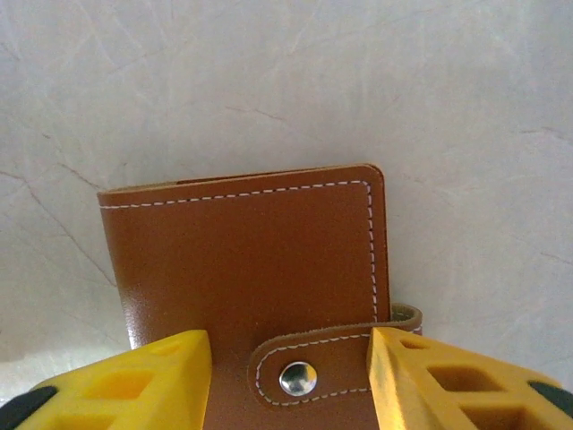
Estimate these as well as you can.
Q: How far does the camera sit from the spot at 158,148?
[A] 18.5 cm
[B] 33.1 cm
[C] 5.8 cm
[D] 10.4 cm
A: [D]
Q: What's the distance from my viewpoint to the spot at 440,182?
[A] 3.3 cm
[B] 5.5 cm
[C] 9.3 cm
A: [C]
Q: What's the distance to the spot at 374,66 from the camera position?
[A] 8.9 cm
[B] 36.8 cm
[C] 18.1 cm
A: [A]
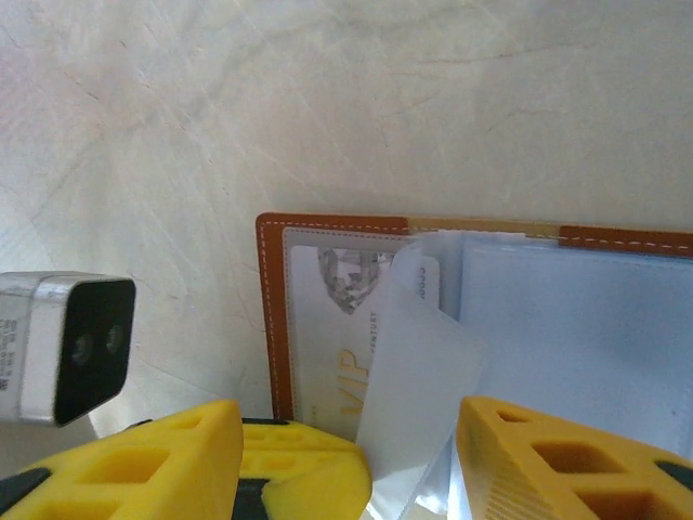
Q: How far does the camera sit from the spot at 563,278?
[A] 10.6 cm
[B] 6.3 cm
A: [A]
Q: What's the distance from my viewpoint to the spot at 191,436?
[A] 1.6 cm
[B] 7.4 cm
[C] 3.4 cm
[D] 0.7 cm
A: [B]
Q: What's the distance to the spot at 131,20 from the camera position?
[A] 2.8 cm
[B] 5.4 cm
[C] 10.5 cm
[D] 20.3 cm
A: [D]
